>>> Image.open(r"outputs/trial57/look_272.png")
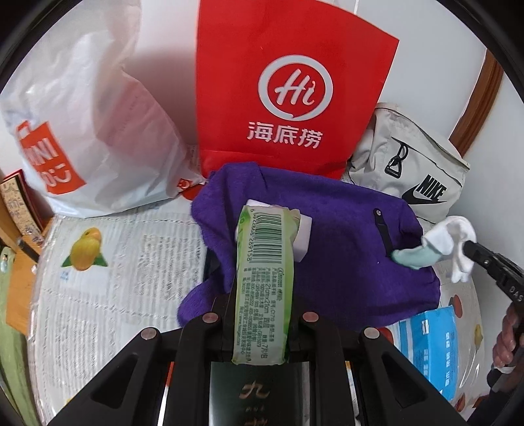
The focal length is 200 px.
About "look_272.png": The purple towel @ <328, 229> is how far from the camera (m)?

0.275 m

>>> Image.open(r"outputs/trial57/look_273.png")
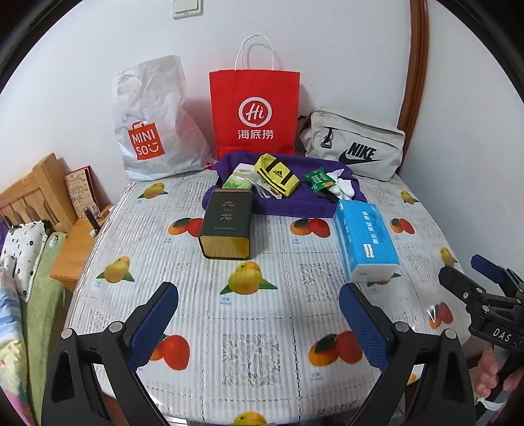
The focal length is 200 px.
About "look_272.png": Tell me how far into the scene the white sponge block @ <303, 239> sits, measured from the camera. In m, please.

0.220 m

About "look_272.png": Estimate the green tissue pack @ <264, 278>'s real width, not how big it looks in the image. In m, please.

0.023 m

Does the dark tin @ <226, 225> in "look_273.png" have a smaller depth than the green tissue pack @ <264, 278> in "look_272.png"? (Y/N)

N

